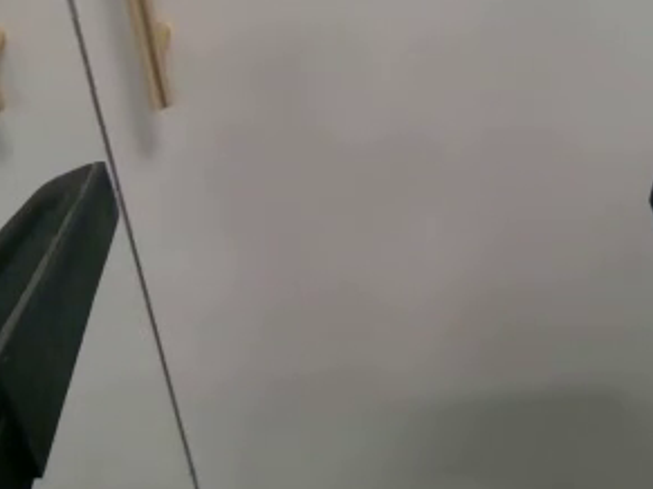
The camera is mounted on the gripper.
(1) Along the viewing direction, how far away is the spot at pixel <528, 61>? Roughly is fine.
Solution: 35 cm
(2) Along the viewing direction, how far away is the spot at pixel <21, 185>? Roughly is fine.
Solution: 39 cm
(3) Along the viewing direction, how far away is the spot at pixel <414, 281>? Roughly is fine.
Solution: 45 cm
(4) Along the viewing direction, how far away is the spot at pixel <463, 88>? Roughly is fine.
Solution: 36 cm
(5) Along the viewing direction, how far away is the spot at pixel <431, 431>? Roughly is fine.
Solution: 56 cm
